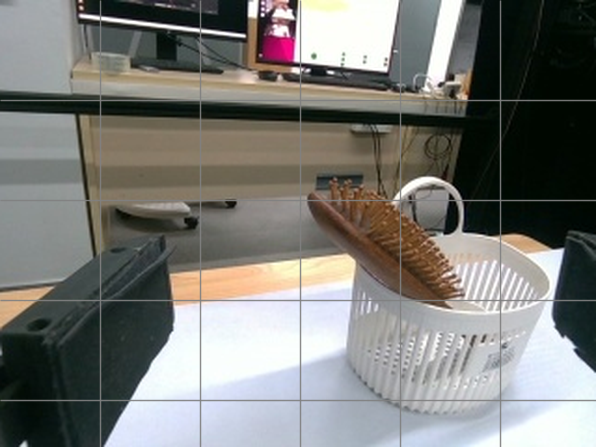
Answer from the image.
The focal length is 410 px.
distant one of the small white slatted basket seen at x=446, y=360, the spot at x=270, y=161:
the spot at x=270, y=161
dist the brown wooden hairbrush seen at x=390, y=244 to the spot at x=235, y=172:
51 inches
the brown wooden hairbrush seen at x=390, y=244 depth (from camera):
10 inches
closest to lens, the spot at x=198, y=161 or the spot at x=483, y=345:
the spot at x=483, y=345
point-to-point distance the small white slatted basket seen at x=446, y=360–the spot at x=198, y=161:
50 inches
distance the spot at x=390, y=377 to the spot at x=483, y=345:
3 inches
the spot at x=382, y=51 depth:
70 inches
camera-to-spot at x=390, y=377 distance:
12 inches
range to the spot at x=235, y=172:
58 inches
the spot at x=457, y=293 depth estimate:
11 inches
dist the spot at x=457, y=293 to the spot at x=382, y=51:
69 inches
